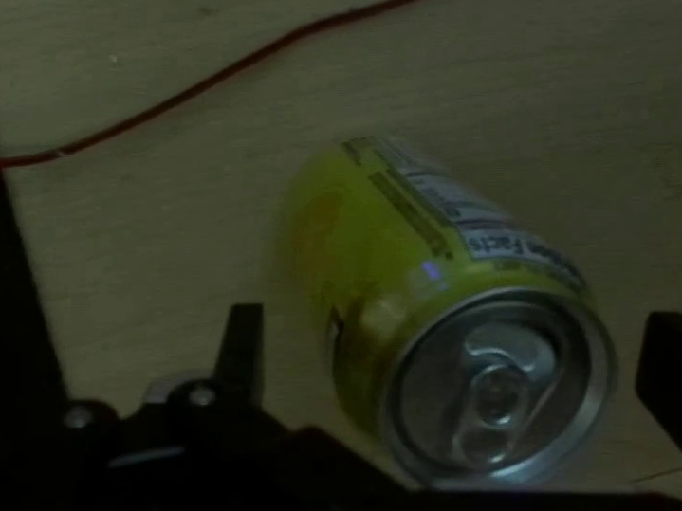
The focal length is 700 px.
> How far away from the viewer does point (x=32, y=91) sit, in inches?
Roughly 9.0in
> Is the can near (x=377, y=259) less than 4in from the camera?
No
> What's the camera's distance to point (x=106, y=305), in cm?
Roughly 26.1cm
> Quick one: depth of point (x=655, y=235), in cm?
Roughly 28.7cm
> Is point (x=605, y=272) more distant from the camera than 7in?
Yes
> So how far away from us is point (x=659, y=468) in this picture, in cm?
Roughly 33.8cm
